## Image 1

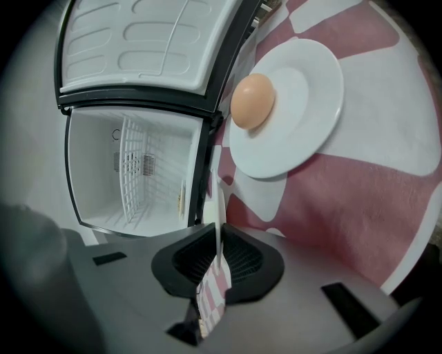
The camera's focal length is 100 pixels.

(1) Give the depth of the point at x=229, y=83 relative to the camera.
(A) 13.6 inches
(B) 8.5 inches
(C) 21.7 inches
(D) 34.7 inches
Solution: B
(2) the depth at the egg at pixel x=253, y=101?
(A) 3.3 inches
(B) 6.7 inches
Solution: A
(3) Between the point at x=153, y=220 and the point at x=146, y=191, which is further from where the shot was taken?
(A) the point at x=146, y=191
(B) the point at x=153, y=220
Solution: A
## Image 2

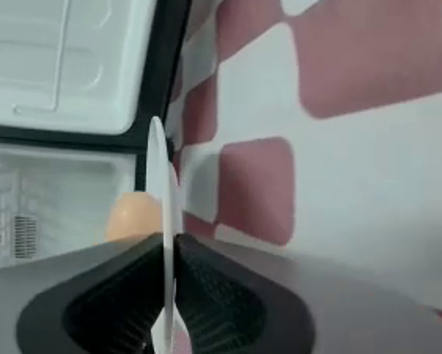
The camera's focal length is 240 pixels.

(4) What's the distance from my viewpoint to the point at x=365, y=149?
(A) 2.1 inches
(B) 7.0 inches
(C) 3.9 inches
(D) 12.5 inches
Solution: C
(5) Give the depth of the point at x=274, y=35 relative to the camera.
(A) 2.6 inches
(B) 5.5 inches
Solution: B
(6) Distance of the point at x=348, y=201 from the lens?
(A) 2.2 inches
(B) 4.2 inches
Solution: B
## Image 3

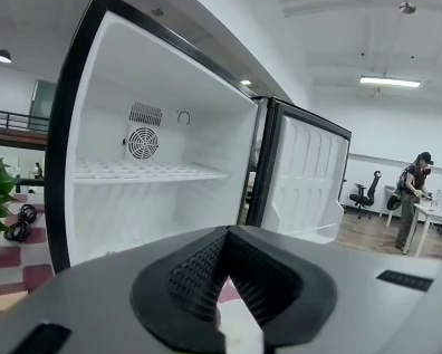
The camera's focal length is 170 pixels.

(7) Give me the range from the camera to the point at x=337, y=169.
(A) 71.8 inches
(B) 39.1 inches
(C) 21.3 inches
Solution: C
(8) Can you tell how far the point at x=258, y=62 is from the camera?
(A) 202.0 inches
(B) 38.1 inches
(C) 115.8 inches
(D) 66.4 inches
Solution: D
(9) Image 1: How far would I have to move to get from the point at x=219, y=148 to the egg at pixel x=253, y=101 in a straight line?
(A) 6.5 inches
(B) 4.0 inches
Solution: A
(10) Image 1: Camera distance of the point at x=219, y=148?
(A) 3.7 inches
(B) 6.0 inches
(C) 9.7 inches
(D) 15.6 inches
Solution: C
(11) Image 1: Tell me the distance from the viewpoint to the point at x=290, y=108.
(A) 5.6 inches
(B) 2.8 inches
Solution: B
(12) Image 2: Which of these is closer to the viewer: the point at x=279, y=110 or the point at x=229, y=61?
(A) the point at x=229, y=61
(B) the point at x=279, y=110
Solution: B
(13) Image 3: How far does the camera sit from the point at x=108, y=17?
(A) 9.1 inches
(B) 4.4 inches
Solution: B
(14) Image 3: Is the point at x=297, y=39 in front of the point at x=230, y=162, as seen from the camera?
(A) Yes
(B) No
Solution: B
